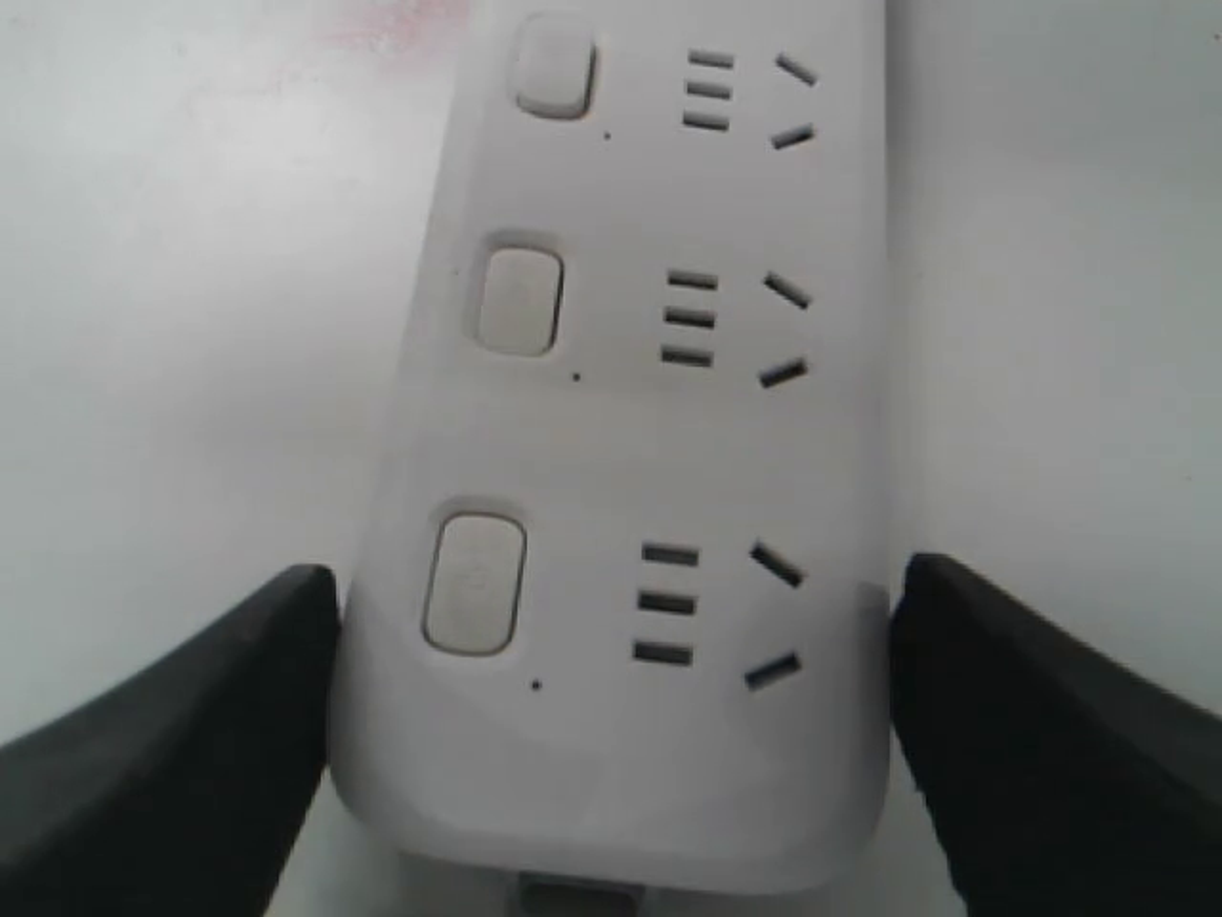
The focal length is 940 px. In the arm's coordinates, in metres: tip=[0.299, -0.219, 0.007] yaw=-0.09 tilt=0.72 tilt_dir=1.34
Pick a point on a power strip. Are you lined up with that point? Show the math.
Power strip: pixel (613, 673)
Where the gripper would land if lowered straight down: (620, 666)
Gap right in the image ≈ -0.003 m
Gap up in the image ≈ -0.002 m
Image right, in the arm's axes = (cos(yaw), sin(yaw)) = (cos(-0.09), sin(-0.09)) = (0.996, -0.090)
Image up, in the arm's axes = (-sin(yaw), cos(yaw)) = (0.090, 0.996)
Move = gap right × image right + gap up × image up = -0.003 × (0.996, -0.090) + (-0.002) × (0.090, 0.996) = (-0.003, -0.002) m
Goal = tip + move = (0.299, -0.219) + (-0.003, -0.002) = (0.296, -0.221) m
Length of the move = √((-0.003)² + (-0.002)²) = 0.004 m
Lined up (within 0.02 m)? 0.004 < 0.02, so yes
